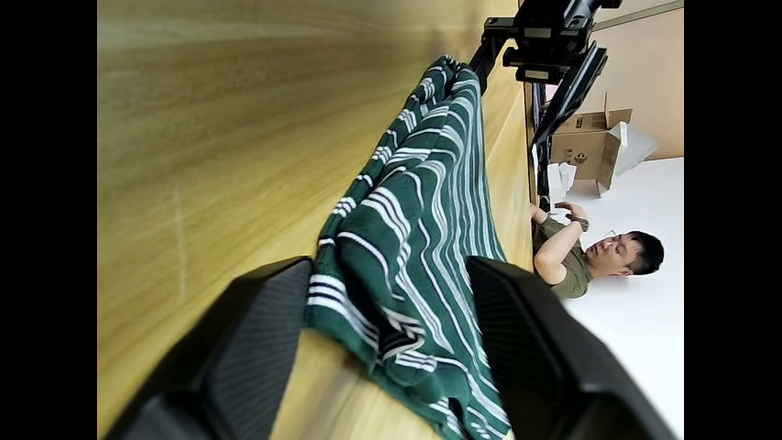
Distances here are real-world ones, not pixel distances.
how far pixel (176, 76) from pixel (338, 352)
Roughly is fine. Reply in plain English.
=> The distance from pixel (176, 76) to pixel (338, 352) is 11 cm.
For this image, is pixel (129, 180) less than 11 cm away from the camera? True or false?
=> true
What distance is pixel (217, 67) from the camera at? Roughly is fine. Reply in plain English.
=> The distance from the camera to pixel (217, 67) is 8 cm.
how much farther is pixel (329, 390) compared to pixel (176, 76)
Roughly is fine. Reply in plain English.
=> The depth gap between pixel (176, 76) and the farther pixel (329, 390) is 4 cm.
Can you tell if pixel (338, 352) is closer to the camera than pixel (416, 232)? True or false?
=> true
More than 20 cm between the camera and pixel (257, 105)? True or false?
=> false
